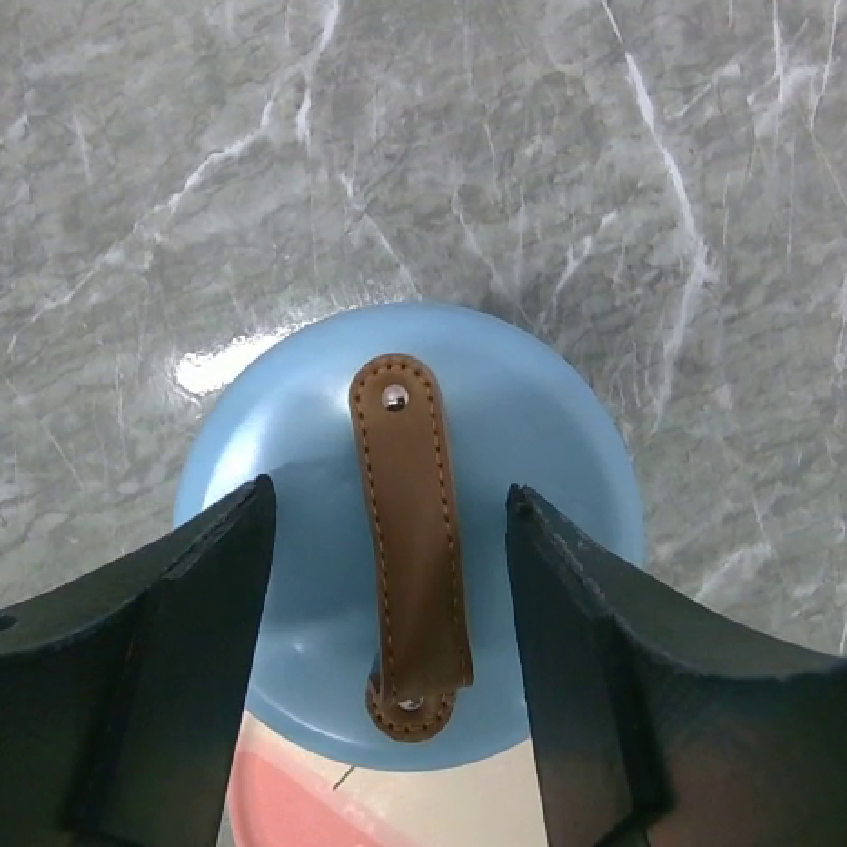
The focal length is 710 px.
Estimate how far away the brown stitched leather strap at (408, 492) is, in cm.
15.2
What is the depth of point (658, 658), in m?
0.06
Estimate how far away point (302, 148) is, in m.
0.30
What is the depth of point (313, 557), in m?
0.16
